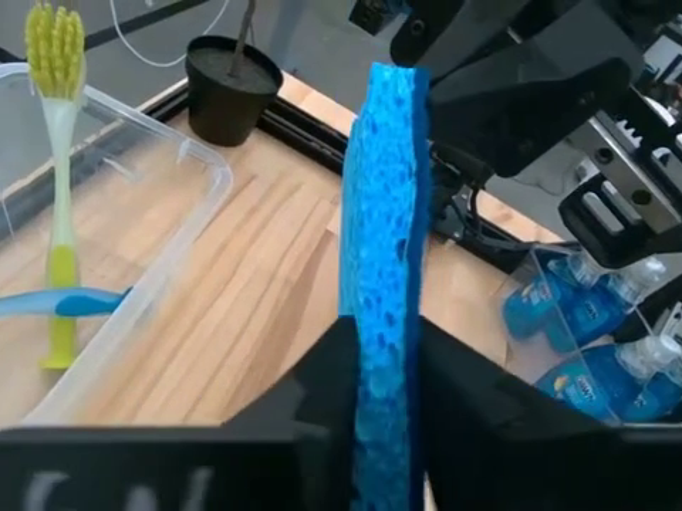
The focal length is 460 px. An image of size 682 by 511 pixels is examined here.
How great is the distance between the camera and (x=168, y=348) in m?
0.408

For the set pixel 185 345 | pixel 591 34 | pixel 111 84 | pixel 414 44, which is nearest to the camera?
pixel 591 34

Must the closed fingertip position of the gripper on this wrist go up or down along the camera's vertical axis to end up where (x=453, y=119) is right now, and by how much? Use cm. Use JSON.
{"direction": "up", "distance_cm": 5.9}

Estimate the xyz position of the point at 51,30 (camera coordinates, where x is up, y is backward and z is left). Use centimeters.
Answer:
(15.3, -31.2, 19.7)

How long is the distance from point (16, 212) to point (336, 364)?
441 millimetres

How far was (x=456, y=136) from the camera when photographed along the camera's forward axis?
141 millimetres

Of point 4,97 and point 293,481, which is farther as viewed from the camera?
point 4,97

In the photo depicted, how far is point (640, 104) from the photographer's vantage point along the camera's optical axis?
160 mm

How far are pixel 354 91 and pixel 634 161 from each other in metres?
2.734

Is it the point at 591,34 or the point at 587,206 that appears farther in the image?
the point at 587,206

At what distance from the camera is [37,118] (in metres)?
0.374

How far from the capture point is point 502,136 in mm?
161

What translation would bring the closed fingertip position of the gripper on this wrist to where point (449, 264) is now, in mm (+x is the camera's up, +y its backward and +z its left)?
(7, -547, -145)

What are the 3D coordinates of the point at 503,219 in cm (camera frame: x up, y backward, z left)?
(6.2, -78.8, -27.9)

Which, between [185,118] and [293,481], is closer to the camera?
[293,481]

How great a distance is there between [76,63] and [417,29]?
10.25 inches

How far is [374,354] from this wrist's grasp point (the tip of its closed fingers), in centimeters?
1.9

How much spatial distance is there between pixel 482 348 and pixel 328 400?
549mm

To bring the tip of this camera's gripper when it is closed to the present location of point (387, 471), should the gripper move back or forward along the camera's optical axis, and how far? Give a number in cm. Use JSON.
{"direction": "back", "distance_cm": 2.3}

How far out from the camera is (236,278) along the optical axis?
0.488 metres

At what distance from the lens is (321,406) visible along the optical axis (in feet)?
0.211

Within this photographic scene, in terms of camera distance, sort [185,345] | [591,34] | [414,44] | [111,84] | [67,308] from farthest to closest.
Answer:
[111,84], [185,345], [67,308], [414,44], [591,34]

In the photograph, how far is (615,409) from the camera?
0.468 metres

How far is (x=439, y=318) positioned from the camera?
57.7cm

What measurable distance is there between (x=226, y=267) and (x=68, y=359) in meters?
0.180

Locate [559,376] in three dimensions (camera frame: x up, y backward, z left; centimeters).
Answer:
(-14.0, -52.5, -25.1)

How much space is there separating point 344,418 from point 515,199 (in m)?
2.944
